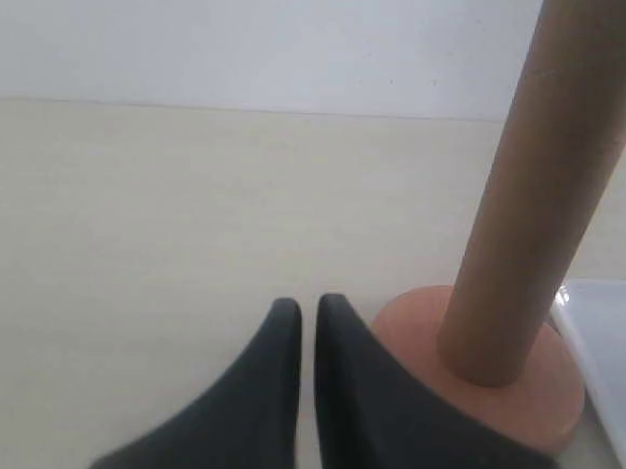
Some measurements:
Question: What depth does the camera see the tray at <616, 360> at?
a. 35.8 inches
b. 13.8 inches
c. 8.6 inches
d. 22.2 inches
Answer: b

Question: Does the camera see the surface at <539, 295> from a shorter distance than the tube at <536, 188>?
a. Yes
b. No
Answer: b

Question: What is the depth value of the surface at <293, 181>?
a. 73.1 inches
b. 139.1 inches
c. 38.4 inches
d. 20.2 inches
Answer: d

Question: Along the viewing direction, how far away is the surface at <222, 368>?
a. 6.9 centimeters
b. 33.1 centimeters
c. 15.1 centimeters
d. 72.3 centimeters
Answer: b

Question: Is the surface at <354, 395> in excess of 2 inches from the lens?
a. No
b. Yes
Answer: b

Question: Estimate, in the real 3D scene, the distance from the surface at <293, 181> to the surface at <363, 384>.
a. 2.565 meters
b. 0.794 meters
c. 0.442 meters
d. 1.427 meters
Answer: c

